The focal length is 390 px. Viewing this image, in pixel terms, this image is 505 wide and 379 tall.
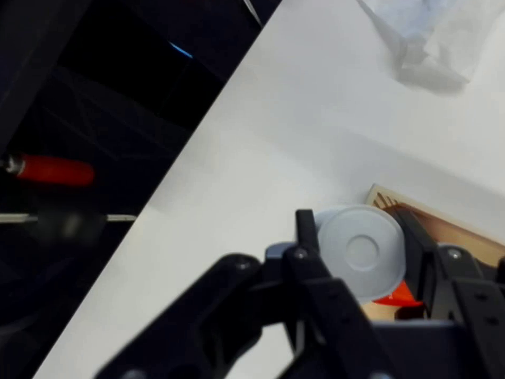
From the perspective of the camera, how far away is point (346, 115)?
0.31 metres

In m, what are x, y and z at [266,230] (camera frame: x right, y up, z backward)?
(0.012, -0.034, -0.320)

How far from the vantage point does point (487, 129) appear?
0.28 m

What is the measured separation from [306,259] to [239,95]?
23.6 centimetres

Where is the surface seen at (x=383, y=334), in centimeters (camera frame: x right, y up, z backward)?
(3.0, -3.4, -8.8)

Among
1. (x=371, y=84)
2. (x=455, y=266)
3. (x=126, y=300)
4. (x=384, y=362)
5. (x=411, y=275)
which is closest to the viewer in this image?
(x=384, y=362)

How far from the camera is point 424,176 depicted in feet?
0.95

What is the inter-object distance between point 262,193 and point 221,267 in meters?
0.21

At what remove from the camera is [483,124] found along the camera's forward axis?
279mm

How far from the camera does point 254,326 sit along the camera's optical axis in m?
0.12

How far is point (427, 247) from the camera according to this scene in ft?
0.42

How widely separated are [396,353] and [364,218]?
78 millimetres

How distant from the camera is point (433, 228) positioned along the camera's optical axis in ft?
0.81

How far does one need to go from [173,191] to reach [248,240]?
0.08m

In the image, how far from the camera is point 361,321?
8.6 centimetres

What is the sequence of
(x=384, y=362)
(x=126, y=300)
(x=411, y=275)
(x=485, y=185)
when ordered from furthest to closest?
(x=126, y=300), (x=485, y=185), (x=411, y=275), (x=384, y=362)

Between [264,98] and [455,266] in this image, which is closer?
[455,266]

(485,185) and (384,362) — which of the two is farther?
(485,185)

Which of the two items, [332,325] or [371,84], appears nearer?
[332,325]

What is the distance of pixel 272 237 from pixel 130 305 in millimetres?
141

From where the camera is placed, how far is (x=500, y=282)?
4.44 inches

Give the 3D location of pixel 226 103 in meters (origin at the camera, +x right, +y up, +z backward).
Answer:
(-0.021, 0.073, -0.335)

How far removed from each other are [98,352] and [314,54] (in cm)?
31.9
